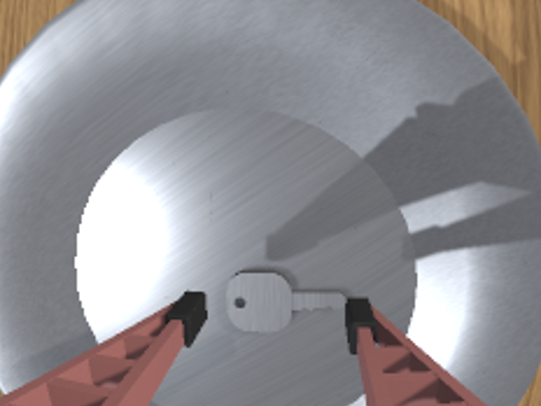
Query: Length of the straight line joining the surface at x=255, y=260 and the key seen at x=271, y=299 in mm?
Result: As the crow flies, the surface at x=255, y=260 to the key seen at x=271, y=299 is 14 mm.
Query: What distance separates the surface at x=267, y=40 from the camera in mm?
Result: The camera sees the surface at x=267, y=40 at a depth of 124 mm.
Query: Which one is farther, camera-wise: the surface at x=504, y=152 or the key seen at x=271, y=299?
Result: When the surface at x=504, y=152 and the key seen at x=271, y=299 are compared by camera distance, the farther is the key seen at x=271, y=299.
